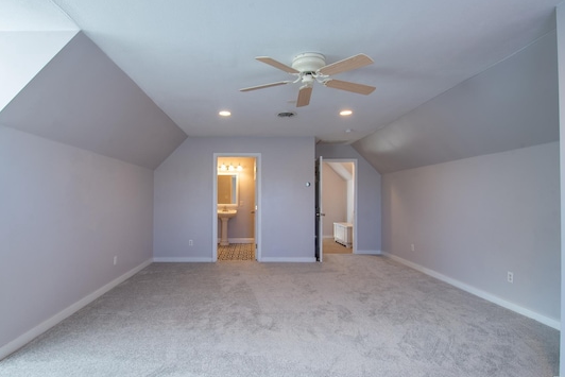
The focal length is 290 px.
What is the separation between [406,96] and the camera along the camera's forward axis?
347cm

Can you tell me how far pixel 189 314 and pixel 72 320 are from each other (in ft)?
3.66

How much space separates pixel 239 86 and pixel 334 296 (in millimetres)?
2706

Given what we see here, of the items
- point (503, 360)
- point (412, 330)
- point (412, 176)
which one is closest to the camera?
point (503, 360)

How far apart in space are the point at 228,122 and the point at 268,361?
3319 mm

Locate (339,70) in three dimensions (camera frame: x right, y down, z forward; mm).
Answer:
(415, -875, 2218)

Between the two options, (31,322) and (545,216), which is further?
(545,216)

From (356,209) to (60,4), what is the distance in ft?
18.7

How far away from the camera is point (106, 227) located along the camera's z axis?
359cm

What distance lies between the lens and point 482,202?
379 centimetres

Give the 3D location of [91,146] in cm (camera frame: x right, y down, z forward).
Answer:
(-215, -48, 316)

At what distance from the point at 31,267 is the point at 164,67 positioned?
2063 millimetres

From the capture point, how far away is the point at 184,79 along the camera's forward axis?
2.84 metres

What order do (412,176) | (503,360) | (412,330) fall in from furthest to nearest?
(412,176)
(412,330)
(503,360)

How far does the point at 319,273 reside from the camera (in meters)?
4.70

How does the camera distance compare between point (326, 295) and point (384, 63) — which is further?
point (326, 295)

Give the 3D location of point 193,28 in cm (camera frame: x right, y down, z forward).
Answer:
(-63, -112, 203)

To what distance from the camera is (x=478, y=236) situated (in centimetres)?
384

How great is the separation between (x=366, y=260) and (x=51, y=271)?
4916 millimetres

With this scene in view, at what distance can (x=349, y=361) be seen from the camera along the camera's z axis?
7.17ft

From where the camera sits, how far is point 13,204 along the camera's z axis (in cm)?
215

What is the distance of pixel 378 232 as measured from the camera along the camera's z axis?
6.38 meters

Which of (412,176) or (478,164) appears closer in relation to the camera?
(478,164)
